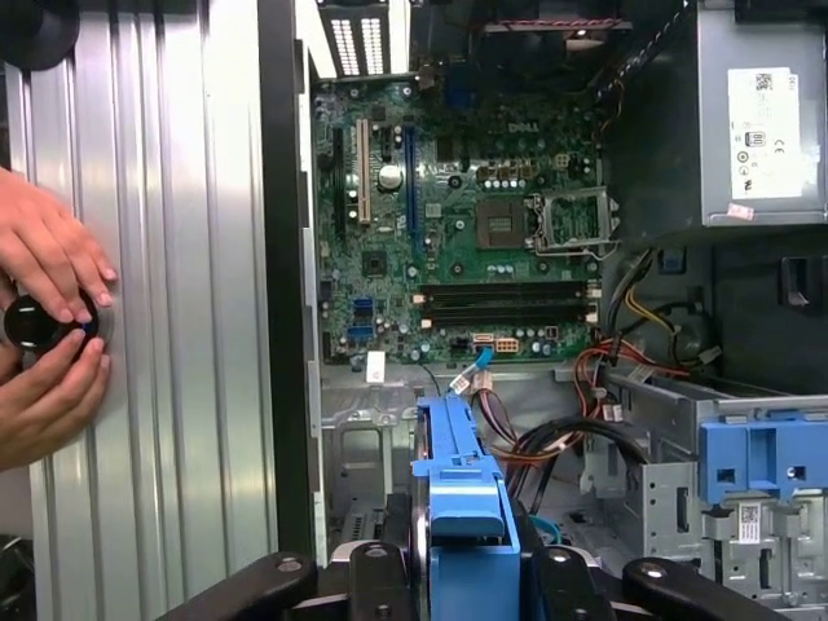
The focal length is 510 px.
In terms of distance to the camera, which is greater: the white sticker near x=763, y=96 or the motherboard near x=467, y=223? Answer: motherboard
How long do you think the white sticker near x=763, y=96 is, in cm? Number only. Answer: 7.7
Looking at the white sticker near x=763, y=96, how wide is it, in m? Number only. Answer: 0.042
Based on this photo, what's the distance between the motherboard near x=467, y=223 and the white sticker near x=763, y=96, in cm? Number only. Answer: 22.2
